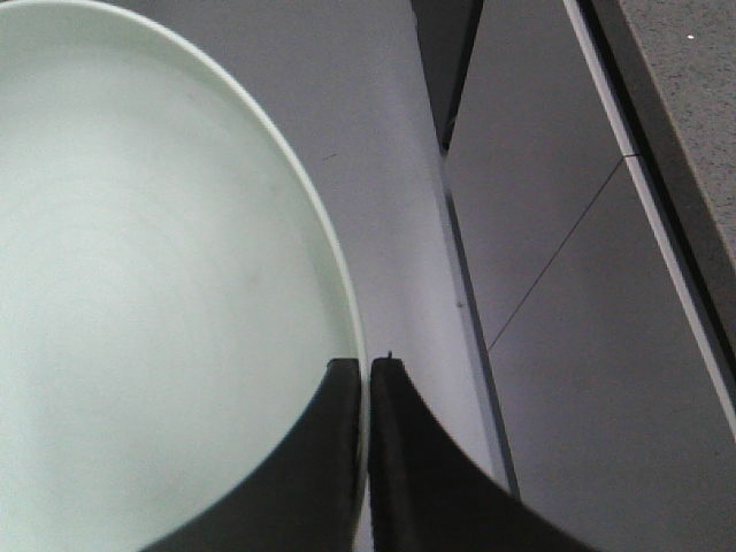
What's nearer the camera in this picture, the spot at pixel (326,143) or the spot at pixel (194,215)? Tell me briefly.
The spot at pixel (194,215) is closer to the camera.

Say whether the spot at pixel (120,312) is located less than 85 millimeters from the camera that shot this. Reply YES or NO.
NO

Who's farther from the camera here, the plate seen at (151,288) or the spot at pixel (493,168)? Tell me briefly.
The spot at pixel (493,168) is the more distant one.

